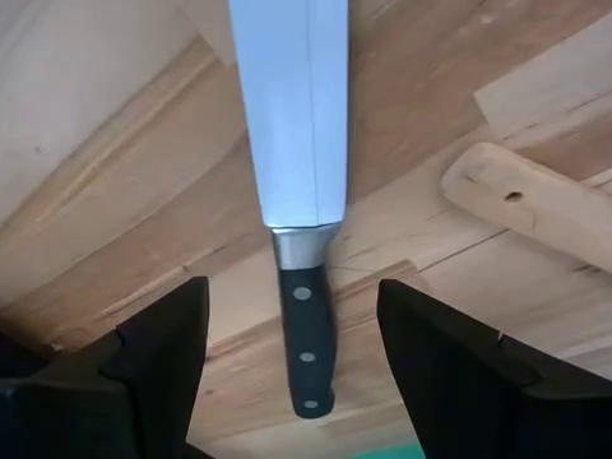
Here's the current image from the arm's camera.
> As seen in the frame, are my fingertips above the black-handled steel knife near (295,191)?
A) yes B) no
B)
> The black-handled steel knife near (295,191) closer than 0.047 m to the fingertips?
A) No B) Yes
B)
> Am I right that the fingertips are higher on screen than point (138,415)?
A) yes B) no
A)
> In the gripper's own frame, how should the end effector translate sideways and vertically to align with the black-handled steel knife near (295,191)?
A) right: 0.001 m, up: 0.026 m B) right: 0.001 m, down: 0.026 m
A)
